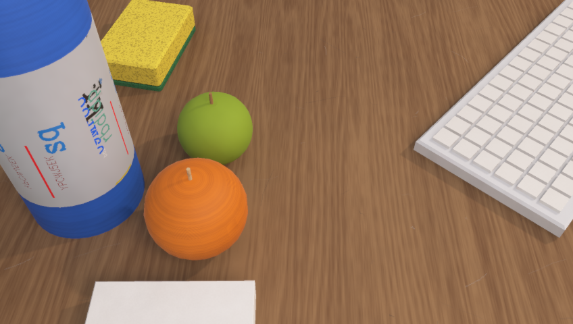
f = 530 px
(1) Find the distance between the surface at x=101, y=25 and the camera.
Solution: 57.1 cm.
(2) What's the distance to the sponge at x=147, y=43 from the camera position?
Solution: 50.1 cm.
(3) How far apart, point to point, are the surface at x=559, y=129 and the sponge at x=147, y=43?
Solution: 37.9 cm.
(4) I want to know how far the surface at x=213, y=113 is from the camera.
Solution: 40.3 cm.
(5) The surface at x=153, y=73 is less than 90 cm from camera, true?
Solution: Yes.
